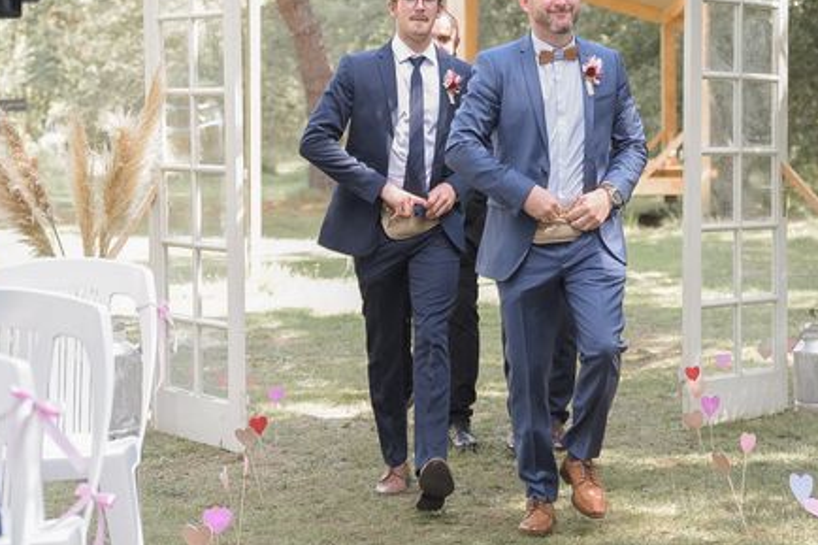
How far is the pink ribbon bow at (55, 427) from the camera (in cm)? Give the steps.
Edges: (15, 388), (86, 471)
True size ≈ 17.9 cm
Size in pixels = sqrt((86 - 15)^2 + (471 - 388)^2) = 109 px
Focal length ≈ 1720 px
Depth = focal length * true size / size in pixels = 1720 * 17.9 / 109 = 282.5 cm
